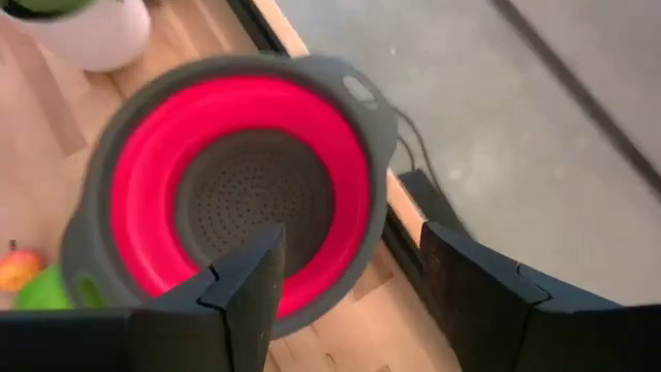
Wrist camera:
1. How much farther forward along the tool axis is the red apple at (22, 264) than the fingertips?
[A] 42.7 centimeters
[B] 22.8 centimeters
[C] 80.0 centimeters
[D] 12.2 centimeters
D
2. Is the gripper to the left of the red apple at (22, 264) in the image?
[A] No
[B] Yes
A
